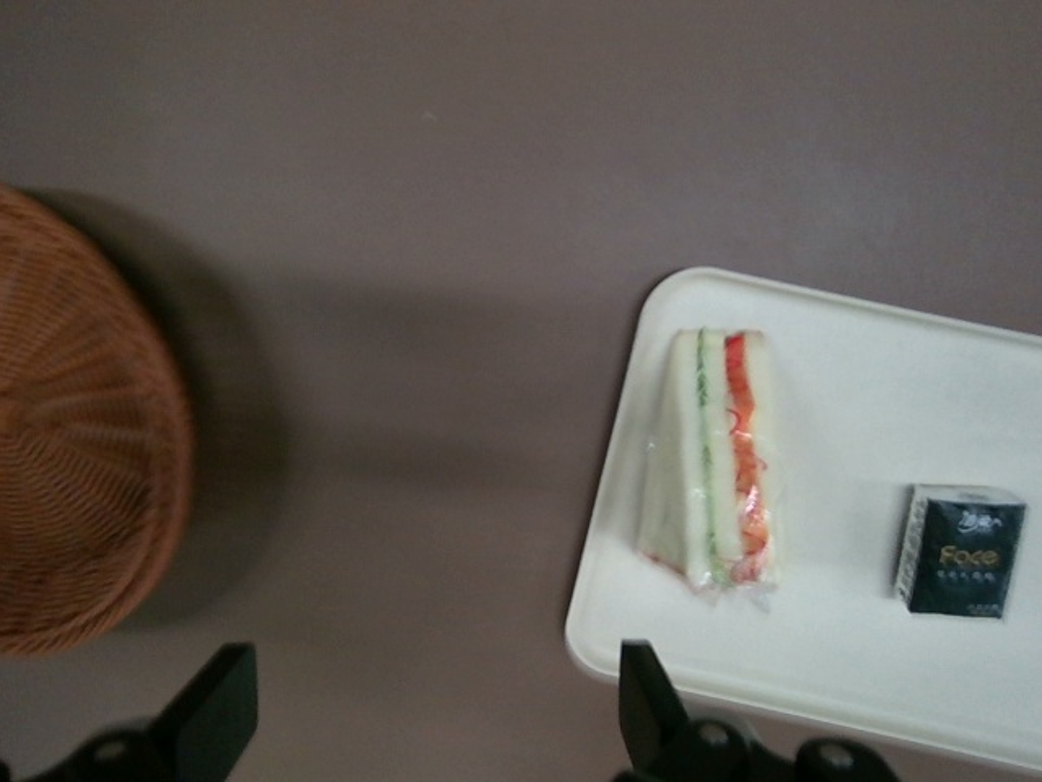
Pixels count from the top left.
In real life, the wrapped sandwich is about 5.6 inches long.
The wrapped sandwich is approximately 2.8 inches in width.
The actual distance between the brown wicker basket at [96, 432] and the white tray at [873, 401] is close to 18.4 inches.
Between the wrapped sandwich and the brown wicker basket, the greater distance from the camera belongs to the brown wicker basket.
